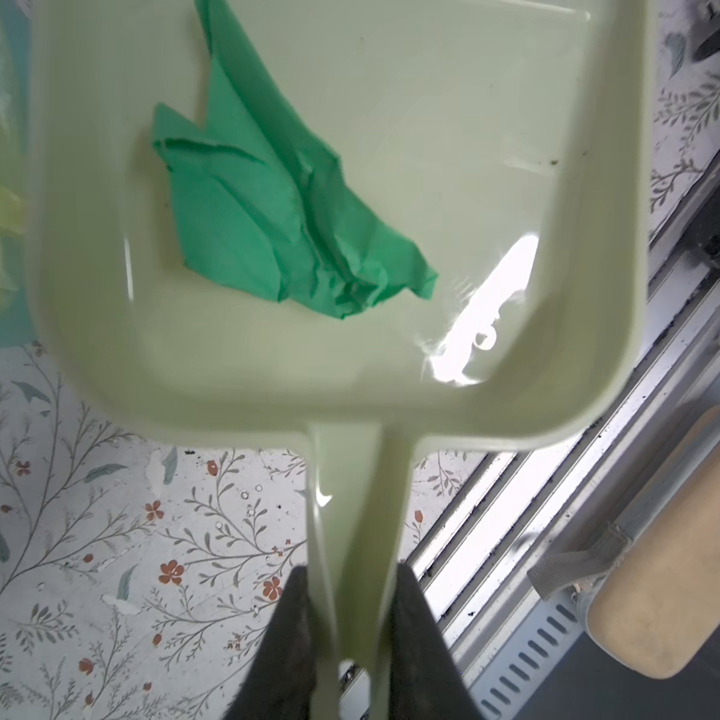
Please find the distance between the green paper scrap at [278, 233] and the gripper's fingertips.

Estimated at 8.1 cm.

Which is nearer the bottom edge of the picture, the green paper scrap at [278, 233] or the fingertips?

The fingertips are closer to the bottom edge than the green paper scrap at [278, 233].

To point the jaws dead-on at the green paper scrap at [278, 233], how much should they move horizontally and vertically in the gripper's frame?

The in-plane displacement from the gripper axis to the green paper scrap at [278, 233] amounts to 1.6 cm to the left and 6.9 cm up.

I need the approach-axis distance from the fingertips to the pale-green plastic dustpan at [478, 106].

Roughly 5.5 cm.

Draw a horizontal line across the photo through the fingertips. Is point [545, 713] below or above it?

Point [545, 713] appears below the fingertips in the photo.

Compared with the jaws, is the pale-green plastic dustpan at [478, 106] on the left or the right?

My answer: right.

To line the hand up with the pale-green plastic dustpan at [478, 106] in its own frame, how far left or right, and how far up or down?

Move the gripper 3.4 cm to the right and 9.5 cm up.

